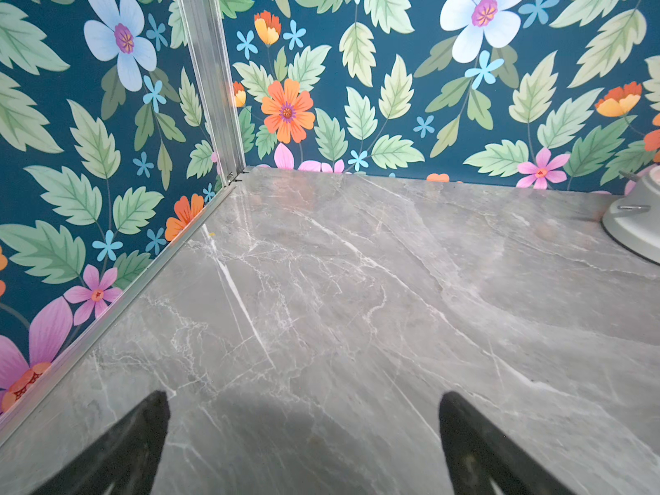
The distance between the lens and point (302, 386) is 189 millimetres.
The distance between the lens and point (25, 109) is 207 millimetres.
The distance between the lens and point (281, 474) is 152 millimetres.
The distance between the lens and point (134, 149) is 311 millimetres.
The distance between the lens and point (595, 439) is 174 millimetres.
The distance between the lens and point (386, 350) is 212 millimetres.
